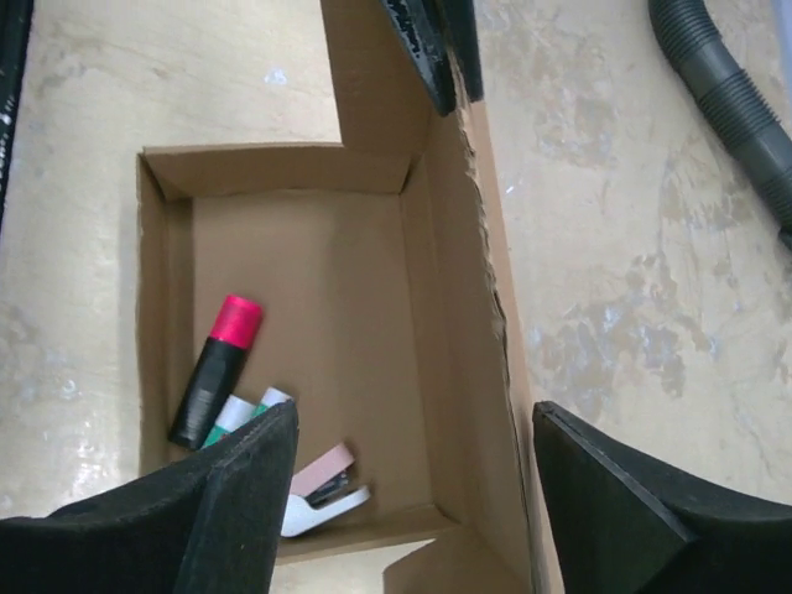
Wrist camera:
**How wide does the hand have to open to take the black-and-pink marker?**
29 mm

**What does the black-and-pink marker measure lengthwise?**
105 mm

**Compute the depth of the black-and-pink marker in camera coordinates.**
366 mm

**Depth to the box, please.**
417 mm

